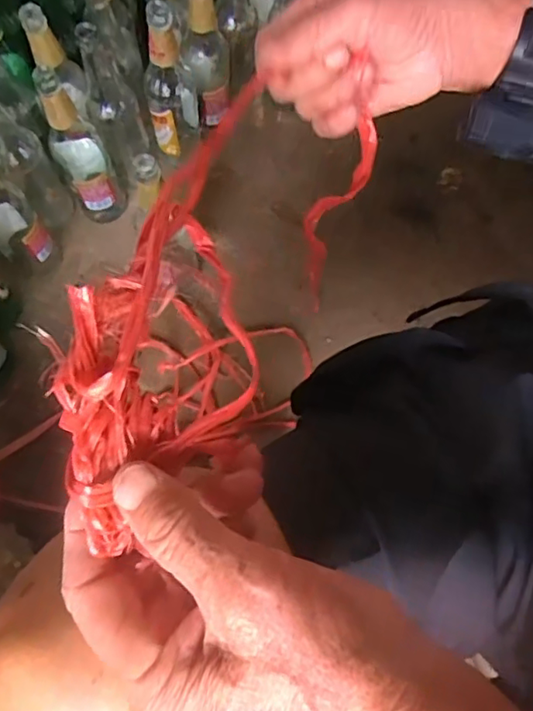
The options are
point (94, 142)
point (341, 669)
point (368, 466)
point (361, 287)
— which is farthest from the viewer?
point (361, 287)

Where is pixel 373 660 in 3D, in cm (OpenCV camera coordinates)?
(3.5, 9.8, 18.5)

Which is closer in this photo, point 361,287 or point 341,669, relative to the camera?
point 341,669

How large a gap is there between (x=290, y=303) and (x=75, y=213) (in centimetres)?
35.4

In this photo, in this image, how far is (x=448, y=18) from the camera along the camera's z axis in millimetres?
358

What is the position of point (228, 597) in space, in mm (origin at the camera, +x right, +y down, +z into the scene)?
(-12, 76, 182)

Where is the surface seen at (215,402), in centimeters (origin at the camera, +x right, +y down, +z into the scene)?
(-7.1, 6.5, 80.0)

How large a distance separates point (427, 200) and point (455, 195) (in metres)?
0.044

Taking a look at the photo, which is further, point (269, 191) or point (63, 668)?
point (269, 191)

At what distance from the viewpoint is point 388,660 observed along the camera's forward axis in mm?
191

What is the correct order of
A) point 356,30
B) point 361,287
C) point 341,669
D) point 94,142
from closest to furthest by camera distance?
point 341,669
point 356,30
point 94,142
point 361,287

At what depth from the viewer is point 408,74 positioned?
0.385 meters

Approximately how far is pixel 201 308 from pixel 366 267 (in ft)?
0.831

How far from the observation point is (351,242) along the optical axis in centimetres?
85.8

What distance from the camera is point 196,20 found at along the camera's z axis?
737 mm

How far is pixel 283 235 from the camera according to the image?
0.881 meters

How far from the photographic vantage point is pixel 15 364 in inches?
31.54

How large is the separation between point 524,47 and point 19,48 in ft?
2.274

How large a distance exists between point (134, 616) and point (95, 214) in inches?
29.61

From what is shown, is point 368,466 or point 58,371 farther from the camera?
point 368,466

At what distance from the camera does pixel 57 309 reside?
804 millimetres

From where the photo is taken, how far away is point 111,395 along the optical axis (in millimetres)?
214

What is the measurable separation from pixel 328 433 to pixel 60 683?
0.168 m
